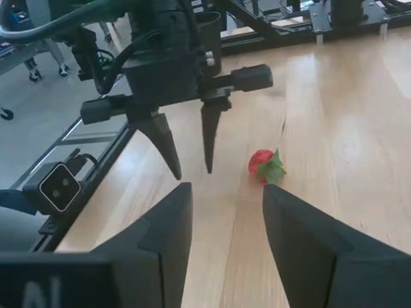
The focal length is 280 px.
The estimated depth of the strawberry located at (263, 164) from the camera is 28.7 cm.
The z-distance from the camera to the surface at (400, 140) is 29.1 cm.
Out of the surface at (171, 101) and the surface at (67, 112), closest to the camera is the surface at (171, 101).
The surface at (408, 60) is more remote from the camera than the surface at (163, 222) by 33.9 cm.
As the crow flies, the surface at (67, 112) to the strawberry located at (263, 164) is 304.7 cm.
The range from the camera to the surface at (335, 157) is 29.7 cm.
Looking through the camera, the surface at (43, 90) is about 377.2 cm away.
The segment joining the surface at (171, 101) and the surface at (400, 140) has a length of 24.4 cm.
